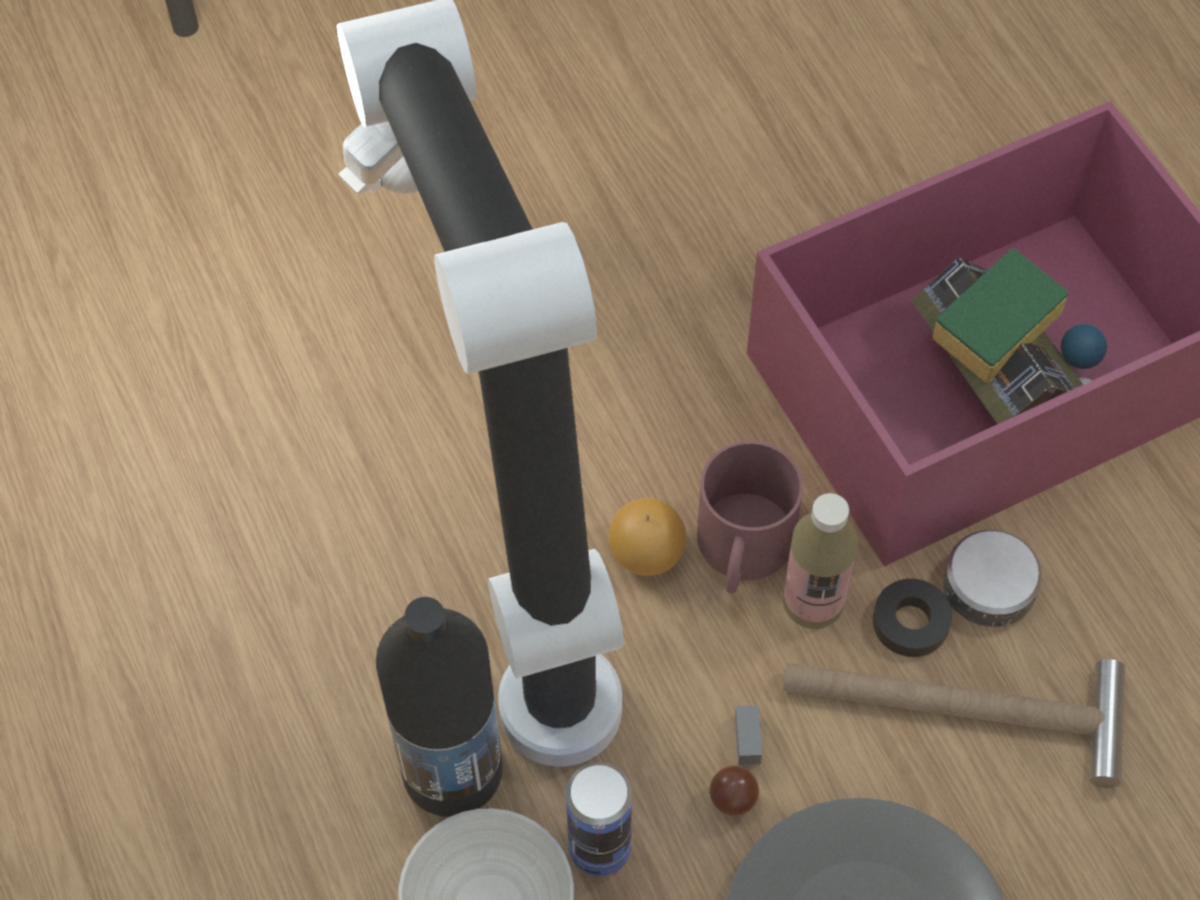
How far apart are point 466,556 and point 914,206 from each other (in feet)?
1.724

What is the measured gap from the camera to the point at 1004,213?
2.056 metres

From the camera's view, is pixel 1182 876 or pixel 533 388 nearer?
pixel 533 388

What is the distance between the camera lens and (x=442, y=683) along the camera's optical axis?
5.272 feet

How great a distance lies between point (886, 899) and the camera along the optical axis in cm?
177.8

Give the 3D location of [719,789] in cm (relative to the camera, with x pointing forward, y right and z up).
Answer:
(179.2, 10.1, -28.7)

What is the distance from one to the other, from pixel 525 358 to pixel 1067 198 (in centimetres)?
87.2

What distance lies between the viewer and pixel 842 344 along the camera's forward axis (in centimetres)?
205.6

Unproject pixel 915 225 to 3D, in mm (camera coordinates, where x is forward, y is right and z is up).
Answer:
(1991, 297, 211)

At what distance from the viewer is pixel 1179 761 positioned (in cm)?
184.2

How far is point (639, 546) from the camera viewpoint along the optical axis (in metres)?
1.886

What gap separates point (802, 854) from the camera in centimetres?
179.1

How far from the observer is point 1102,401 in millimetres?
1865

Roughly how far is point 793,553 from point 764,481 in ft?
0.451

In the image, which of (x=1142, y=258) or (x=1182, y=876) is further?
(x=1142, y=258)

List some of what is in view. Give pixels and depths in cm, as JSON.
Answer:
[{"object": "bottle", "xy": [441, 708], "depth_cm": 161.9}, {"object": "mug", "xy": [748, 500], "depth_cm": 196.9}]

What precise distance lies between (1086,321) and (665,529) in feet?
1.620

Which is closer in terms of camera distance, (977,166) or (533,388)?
(533,388)
